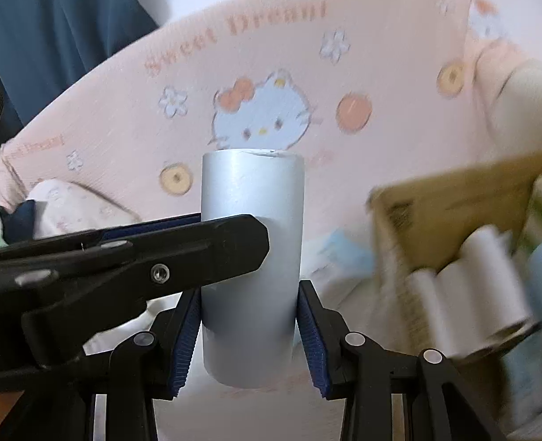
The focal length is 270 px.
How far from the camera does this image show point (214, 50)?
0.394 m

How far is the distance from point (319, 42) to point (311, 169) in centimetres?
23.2

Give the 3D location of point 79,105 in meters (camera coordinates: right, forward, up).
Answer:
(-0.400, 0.433, 0.244)

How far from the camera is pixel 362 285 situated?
35.0 centimetres

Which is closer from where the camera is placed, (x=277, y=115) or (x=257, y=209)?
(x=257, y=209)

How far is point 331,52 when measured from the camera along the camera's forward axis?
1.294 ft

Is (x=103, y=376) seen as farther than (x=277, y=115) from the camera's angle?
No

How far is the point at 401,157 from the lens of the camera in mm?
460

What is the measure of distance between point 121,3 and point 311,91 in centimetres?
43.2

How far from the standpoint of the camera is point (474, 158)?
1.364 feet

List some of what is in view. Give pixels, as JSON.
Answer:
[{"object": "dark blue curtain", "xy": [45, 4]}]

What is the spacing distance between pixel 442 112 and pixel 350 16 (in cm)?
23.9

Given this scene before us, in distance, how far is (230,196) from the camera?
0.309 ft

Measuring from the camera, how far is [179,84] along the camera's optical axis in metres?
0.422

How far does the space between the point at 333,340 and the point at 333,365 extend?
10 mm

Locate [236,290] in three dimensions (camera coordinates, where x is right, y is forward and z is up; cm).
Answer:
(-1.3, 10.0, -2.7)

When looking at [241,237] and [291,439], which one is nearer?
[241,237]

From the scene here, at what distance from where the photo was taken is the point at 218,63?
0.407 m
